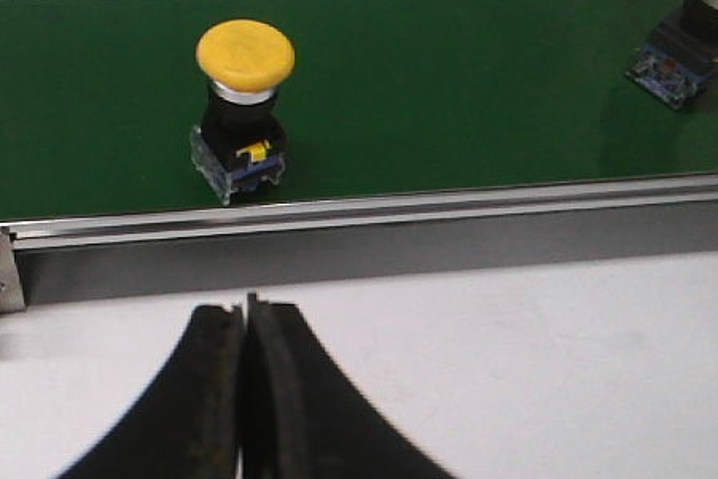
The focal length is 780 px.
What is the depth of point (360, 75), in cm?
40.3
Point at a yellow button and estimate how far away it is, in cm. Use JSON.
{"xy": [249, 56], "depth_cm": 30.2}
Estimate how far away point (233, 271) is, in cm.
40.8
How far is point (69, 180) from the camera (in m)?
0.350
